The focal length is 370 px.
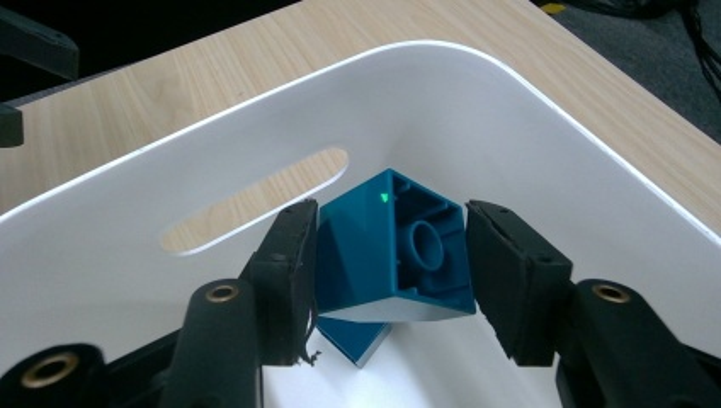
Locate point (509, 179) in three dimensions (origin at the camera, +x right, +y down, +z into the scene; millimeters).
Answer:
(57, -9, 142)

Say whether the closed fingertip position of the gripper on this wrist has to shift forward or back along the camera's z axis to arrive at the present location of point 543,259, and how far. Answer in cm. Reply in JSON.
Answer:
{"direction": "back", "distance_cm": 4.2}

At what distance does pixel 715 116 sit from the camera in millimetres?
1071

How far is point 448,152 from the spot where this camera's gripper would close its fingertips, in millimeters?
63

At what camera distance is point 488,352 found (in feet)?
0.690

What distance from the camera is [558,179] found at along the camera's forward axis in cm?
12.1

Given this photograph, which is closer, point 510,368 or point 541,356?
point 541,356

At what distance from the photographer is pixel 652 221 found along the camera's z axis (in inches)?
3.93

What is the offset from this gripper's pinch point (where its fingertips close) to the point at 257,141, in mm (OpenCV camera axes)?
(-44, -28, 15)

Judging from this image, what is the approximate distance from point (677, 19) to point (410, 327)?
1.652 meters

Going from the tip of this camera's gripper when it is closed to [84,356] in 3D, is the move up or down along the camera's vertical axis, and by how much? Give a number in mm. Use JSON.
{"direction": "down", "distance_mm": 17}

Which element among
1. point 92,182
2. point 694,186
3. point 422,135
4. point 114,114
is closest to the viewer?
point 92,182

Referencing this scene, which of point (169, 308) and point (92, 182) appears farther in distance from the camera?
point (169, 308)

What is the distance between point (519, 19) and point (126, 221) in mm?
378

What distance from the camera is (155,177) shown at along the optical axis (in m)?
0.115

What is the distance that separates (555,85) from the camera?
0.313 m

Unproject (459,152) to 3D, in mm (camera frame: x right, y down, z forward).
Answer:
(42, -22, 156)

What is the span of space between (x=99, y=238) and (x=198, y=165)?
1.59 inches

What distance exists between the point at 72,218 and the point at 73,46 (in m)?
0.144

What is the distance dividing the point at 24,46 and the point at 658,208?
284 millimetres

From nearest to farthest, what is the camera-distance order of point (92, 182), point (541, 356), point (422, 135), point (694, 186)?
point (541, 356)
point (92, 182)
point (422, 135)
point (694, 186)

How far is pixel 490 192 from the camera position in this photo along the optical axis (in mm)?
154

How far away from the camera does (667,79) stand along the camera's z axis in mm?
1143

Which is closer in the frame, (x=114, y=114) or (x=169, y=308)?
(x=169, y=308)

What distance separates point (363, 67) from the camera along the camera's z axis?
0.126 metres

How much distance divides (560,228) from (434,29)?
0.282 m

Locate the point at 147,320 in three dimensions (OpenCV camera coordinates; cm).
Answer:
(-9.3, 5.1, 16.1)
